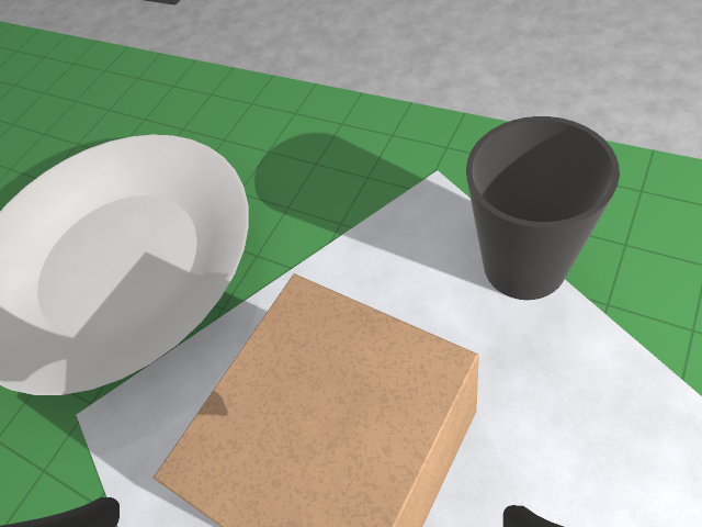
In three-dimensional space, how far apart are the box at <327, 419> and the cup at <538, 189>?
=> ~185 mm.
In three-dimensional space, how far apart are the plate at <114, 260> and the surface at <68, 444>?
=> ~129 mm.
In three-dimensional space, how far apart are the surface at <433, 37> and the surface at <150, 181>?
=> ~1599 mm.
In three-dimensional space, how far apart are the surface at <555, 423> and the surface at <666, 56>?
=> ~1666 mm.
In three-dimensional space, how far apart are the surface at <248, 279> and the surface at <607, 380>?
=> ~229 mm.
